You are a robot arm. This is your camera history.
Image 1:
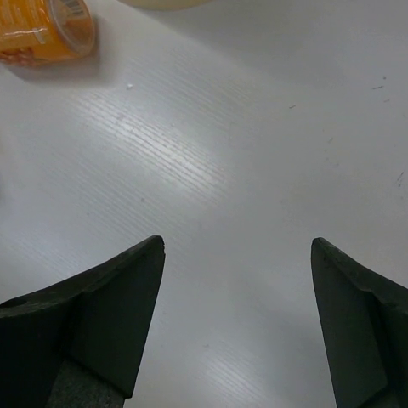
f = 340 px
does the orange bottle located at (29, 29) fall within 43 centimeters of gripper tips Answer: Yes
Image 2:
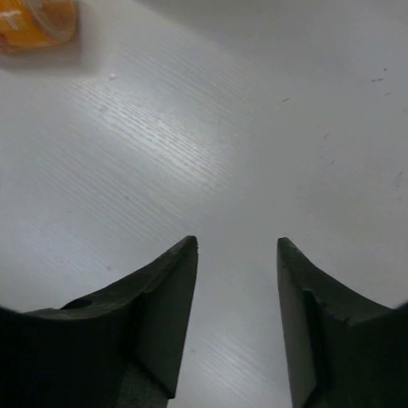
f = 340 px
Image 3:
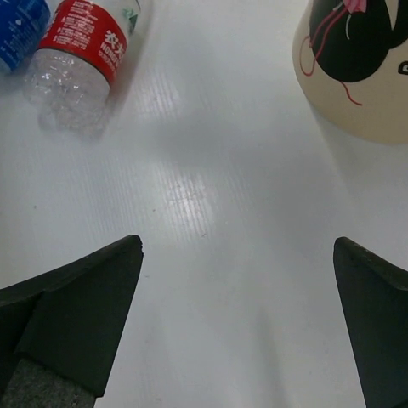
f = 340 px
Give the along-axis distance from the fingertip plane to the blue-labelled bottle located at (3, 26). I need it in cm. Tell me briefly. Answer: Approx. 20.8 centimeters.
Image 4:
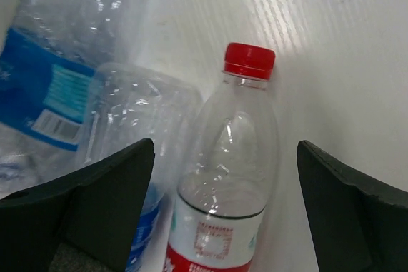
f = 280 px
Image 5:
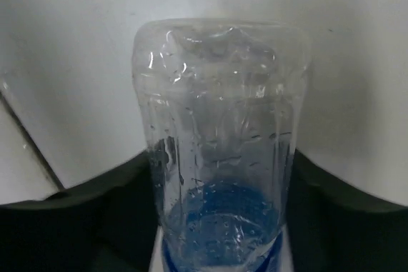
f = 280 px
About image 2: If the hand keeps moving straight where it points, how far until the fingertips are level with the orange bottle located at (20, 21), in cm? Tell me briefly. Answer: About 17.5 centimeters.
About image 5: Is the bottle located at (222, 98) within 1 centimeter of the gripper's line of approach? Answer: No
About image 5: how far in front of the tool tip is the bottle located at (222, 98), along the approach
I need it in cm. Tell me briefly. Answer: 0.8 centimeters ahead.
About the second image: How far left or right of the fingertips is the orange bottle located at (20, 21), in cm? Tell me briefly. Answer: It's 16.3 centimeters to the left.
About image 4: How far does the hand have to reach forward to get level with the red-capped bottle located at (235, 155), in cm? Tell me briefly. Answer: Roughly 1.0 centimeters.
